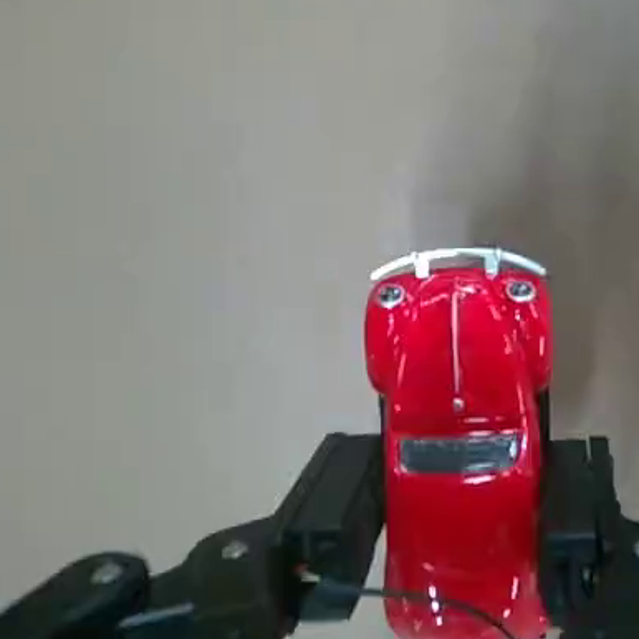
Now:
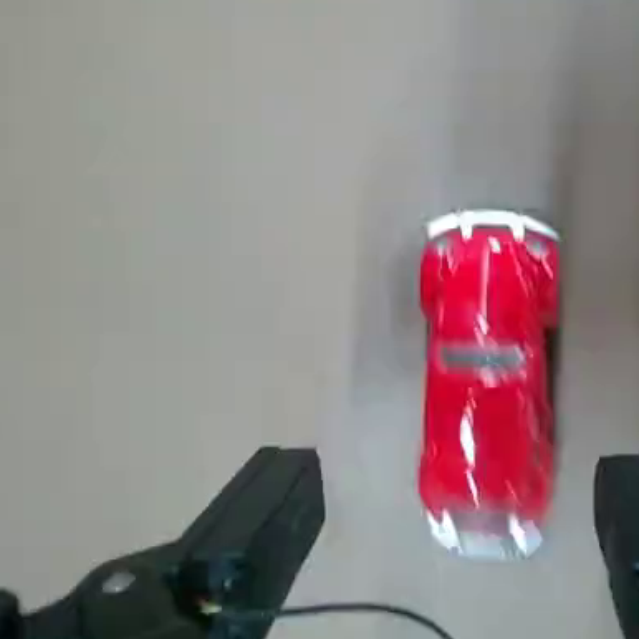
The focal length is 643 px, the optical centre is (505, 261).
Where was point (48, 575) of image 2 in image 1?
[114, 380]
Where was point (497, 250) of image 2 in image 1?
moved
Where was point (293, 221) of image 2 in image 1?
[372, 65]
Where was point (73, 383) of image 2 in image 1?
[155, 202]
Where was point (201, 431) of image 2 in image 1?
[271, 249]
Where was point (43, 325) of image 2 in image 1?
[132, 148]
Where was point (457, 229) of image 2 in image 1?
moved
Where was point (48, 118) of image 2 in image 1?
out of view
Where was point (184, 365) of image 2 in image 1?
[261, 188]
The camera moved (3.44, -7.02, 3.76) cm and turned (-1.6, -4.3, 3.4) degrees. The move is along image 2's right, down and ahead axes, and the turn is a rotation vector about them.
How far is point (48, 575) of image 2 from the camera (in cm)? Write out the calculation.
Same point in image 1: (114, 380)
Lens distortion: small
Without the rotation = (114, 380) rotated by (1.6, 4.3, -3.4) degrees = (186, 378)
Parallax in y = 378 − 575 = -197 px
Pixels from centre = 378 − 261 = 117 px
Depth = (focal length × move down − pixels from centre × move ahead) / parallax = (643 × (-7.02) − 117 × 3.76) / (-197) = (-4513.86 − 439.92) / (-197) = -4953.78 / (-197) = 25.1 cm
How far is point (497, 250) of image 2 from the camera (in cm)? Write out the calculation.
Same point in image 1: it moved, so can't triangulate
Estimated depth ≈ 19.6 cm
